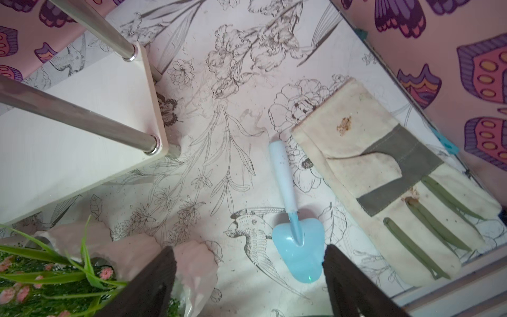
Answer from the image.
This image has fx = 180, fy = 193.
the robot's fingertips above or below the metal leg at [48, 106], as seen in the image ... below
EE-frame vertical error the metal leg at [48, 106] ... 6 cm up
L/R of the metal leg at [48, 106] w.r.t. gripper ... left
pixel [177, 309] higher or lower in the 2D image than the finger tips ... lower
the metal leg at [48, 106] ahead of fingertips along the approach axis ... 8 cm
